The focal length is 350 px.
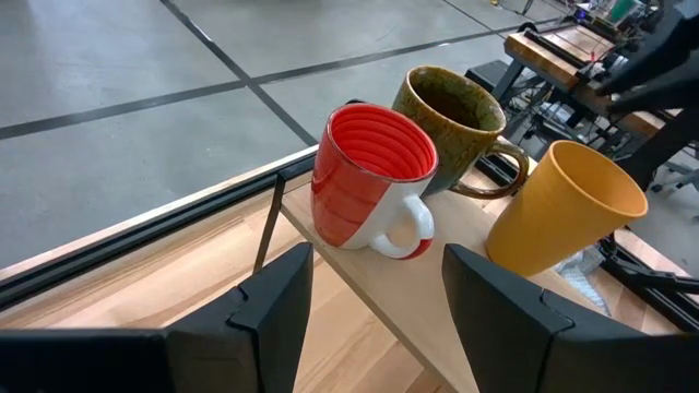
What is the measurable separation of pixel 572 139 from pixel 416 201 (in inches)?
97.55

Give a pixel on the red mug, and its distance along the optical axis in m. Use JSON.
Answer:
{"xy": [371, 180], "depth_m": 0.232}

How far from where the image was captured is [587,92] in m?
1.361

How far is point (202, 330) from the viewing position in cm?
5.8

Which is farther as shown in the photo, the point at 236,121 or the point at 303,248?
the point at 236,121

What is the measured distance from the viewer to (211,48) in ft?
7.551

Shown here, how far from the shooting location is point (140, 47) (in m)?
2.080

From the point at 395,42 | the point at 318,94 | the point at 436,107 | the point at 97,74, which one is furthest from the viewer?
the point at 395,42

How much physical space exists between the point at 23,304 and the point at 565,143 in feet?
1.694

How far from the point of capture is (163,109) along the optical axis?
178.8cm

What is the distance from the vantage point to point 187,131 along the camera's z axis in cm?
173.7

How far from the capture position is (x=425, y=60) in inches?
126.25

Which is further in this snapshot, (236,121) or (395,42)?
(395,42)

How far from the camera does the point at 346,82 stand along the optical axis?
2520 mm

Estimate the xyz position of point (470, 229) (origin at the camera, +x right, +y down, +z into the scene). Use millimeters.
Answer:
(128, 32, 382)

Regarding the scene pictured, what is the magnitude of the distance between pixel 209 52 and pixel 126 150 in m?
1.012

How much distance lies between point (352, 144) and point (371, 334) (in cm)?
25.2

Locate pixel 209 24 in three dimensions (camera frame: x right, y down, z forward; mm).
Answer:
(-1013, -1246, 2492)
